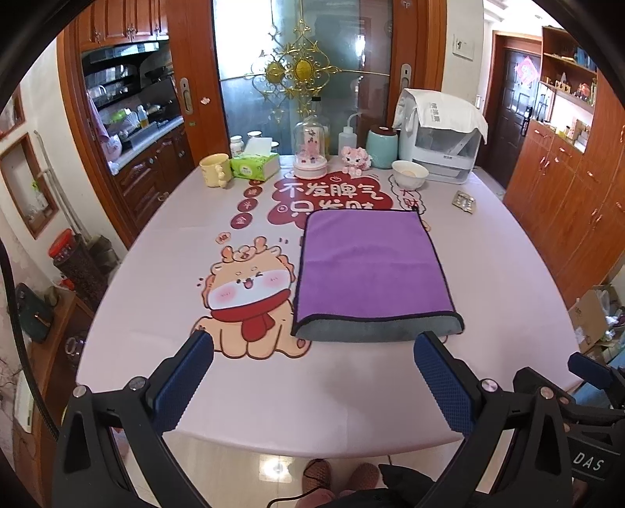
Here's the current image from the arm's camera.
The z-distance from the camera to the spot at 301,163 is 68 centimetres.
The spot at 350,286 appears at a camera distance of 43 centimetres.
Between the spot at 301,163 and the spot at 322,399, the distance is 63 centimetres.
